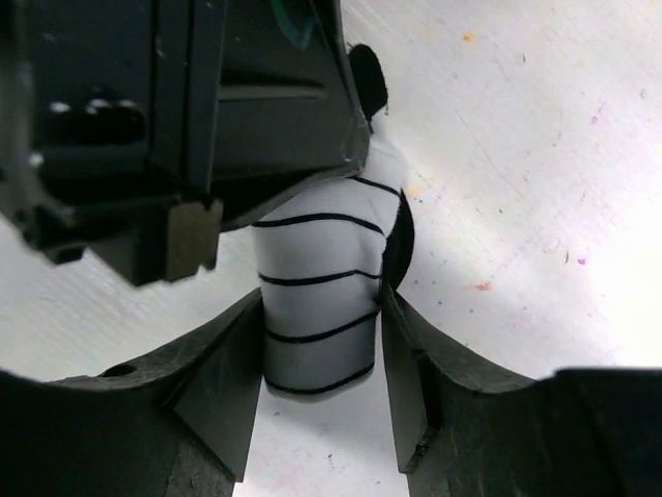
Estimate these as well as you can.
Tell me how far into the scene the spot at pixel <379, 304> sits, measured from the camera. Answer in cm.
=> Approximately 14.1 centimetres.
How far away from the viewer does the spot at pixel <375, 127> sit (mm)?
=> The camera is 148 millimetres from the spot at pixel <375, 127>.
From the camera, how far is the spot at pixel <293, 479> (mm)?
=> Roughly 171 millimetres from the viewpoint.
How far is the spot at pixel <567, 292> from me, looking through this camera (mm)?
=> Approximately 162 millimetres.
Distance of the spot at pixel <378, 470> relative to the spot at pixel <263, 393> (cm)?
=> ~6.0 centimetres
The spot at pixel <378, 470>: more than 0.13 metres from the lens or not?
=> Yep
